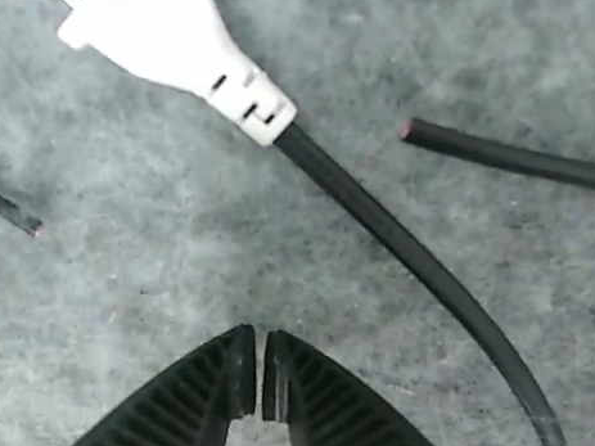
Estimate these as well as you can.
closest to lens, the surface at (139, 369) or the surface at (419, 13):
surface at (419, 13)
